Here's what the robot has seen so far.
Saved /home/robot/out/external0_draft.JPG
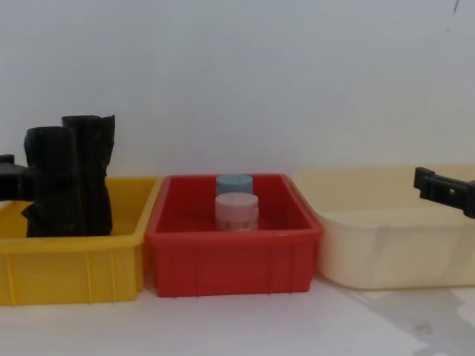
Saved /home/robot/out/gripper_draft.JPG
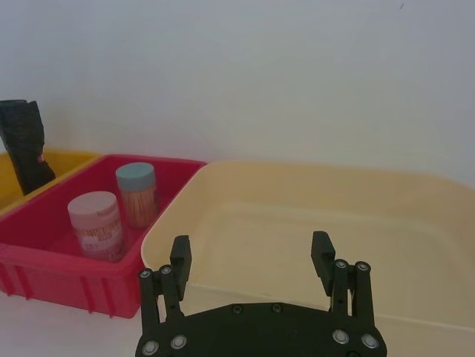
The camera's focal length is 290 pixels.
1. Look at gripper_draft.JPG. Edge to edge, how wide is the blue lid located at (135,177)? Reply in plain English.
About 4.8 cm, judging by the image.
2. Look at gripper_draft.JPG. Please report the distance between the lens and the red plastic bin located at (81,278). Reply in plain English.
26.0 cm.
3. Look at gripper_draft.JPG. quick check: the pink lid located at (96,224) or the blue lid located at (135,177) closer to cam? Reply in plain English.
The pink lid, I think.
